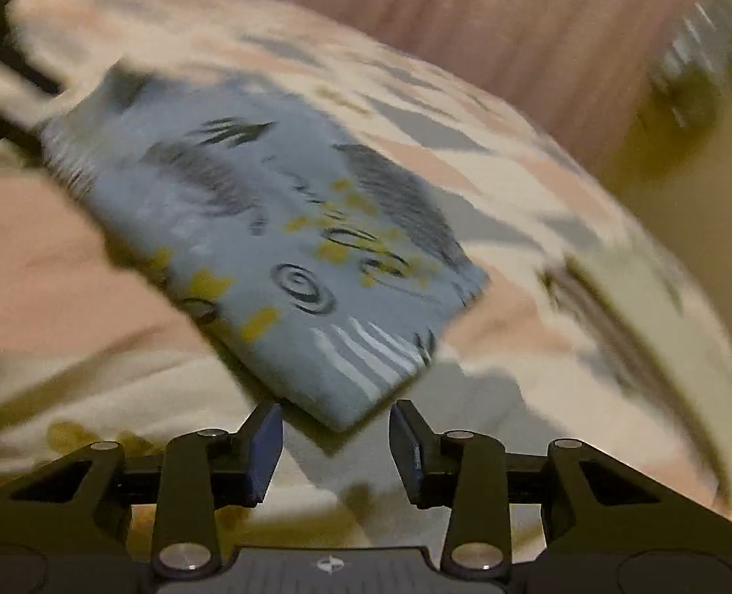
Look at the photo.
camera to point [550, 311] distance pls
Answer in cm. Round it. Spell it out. thirty-eight centimetres
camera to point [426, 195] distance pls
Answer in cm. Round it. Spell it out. thirty-four centimetres
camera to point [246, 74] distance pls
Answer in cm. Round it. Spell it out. fifty-three centimetres
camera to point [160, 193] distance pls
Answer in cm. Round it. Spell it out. twenty-four centimetres
